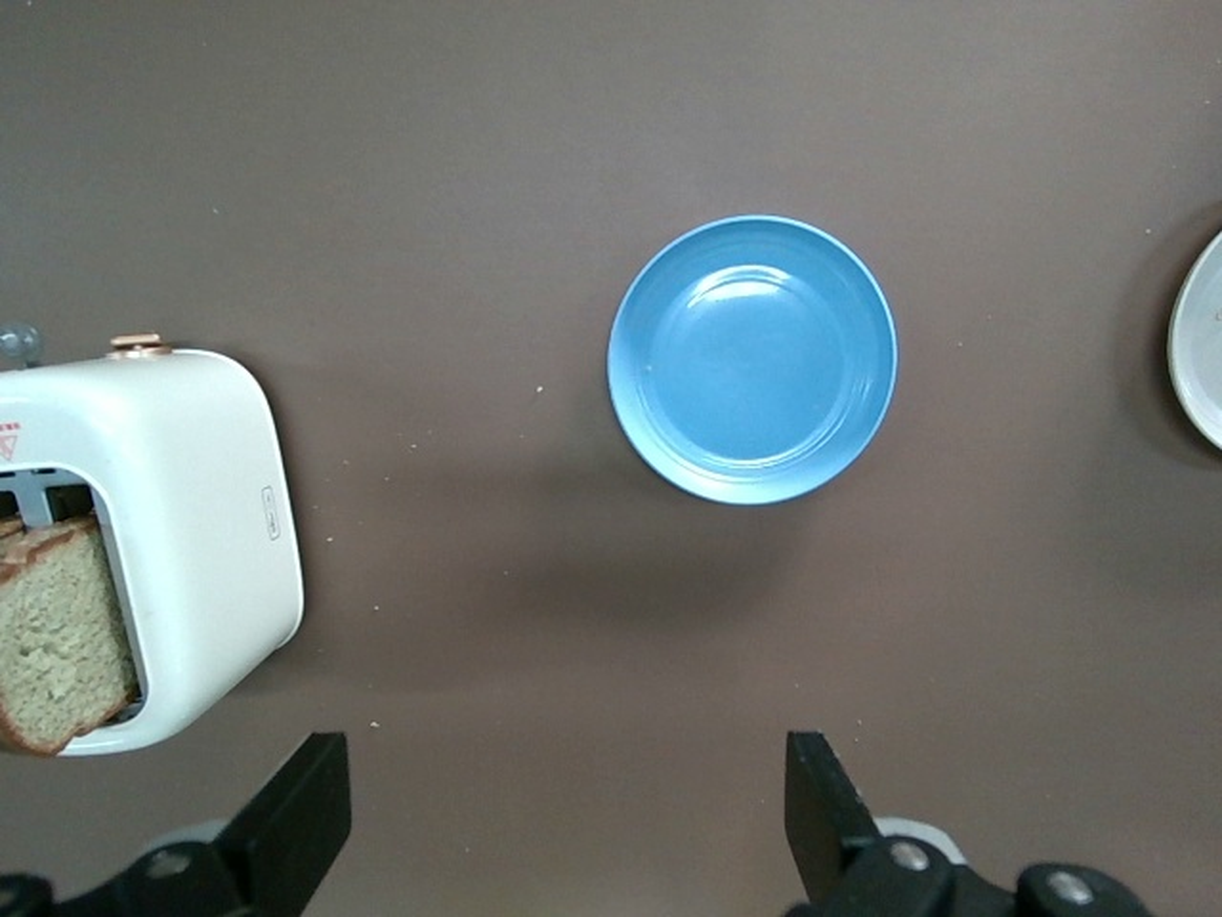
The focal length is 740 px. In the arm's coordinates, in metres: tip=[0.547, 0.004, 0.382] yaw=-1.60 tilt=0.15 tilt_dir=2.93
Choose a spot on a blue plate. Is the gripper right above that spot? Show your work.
Blue plate: pixel (753, 335)
Where the gripper would land: (617, 427)
Offset right in the image ≈ 0.097 m
Offset up in the image ≈ 0.066 m
Image right, in the arm's axes = (cos(yaw), sin(yaw)) = (cos(-1.60), sin(-1.60)) = (-0.029, -1.000)
Image up, in the arm's axes = (-sin(yaw), cos(yaw)) = (1.000, -0.029)
Move = offset right · image right + offset up · image up = 0.097 · (-0.029, -1.000) + 0.066 · (1.000, -0.029) = (0.063, -0.099) m
New position = tip + move = (0.547, 0.004) + (0.063, -0.099) = (0.610, -0.095) m
Length of the move = √(0.063² + (-0.099)²) = 0.117 m
Lined up (within 0.02 m)? 0.117 ≥ 0.02, so no
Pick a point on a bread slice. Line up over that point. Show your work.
Bread slice: pixel (65, 650)
Where the gripper would land: (617, 427)
Offset right in the image ≈ -0.286 m
Offset up in the image ≈ -0.079 m
Image right, in the arm's axes = (cos(yaw), sin(yaw)) = (cos(-1.60), sin(-1.60)) = (-0.029, -1.000)
Image up, in the arm's axes = (-sin(yaw), cos(yaw)) = (1.000, -0.029)
Move = offset right · image right + offset up · image up = -0.286 · (-0.029, -1.000) + (-0.079) · (1.000, -0.029) = (-0.071, 0.288) m
New position = tip + move = (0.547, 0.004) + (-0.071, 0.288) = (0.476, 0.292) m
Length of the move = √((-0.071)² + 0.288²) = 0.297 m
Lined up before the move (within 0.02 m)? 0.297 ≥ 0.02, so no
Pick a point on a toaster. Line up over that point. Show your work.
Toaster: pixel (149, 438)
Where the gripper would land: (617, 427)
Offset right in the image ≈ -0.253 m
Offset up in the image ≈ 0.025 m
Image right, in the arm's axes = (cos(yaw), sin(yaw)) = (cos(-1.60), sin(-1.60)) = (-0.029, -1.000)
Image up, in the arm's axes = (-sin(yaw), cos(yaw)) = (1.000, -0.029)
Move = offset right · image right + offset up · image up = -0.253 · (-0.029, -1.000) + 0.025 · (1.000, -0.029) = (0.032, 0.252) m
New position = tip + move = (0.547, 0.004) + (0.032, 0.252) = (0.579, 0.256) m
Length of the move = √(0.032² + 0.252²) = 0.254 m
Lined up before the move (within 0.02 m)? 0.254 ≥ 0.02, so no
